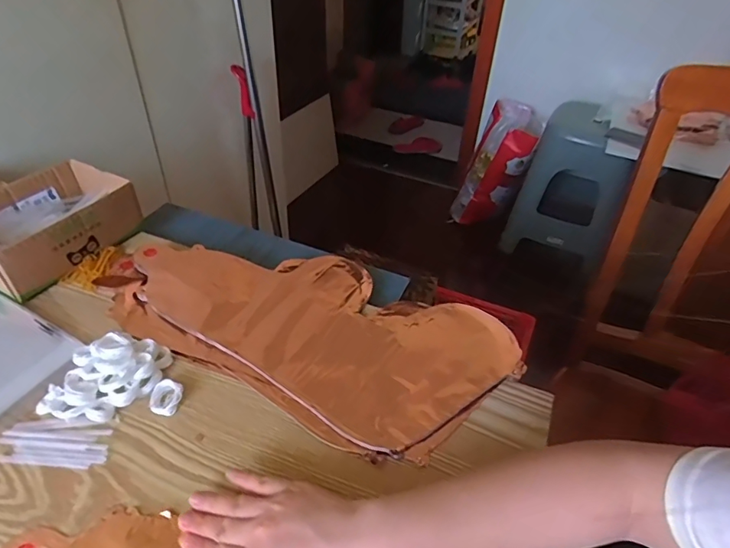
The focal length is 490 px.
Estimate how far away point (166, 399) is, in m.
0.450
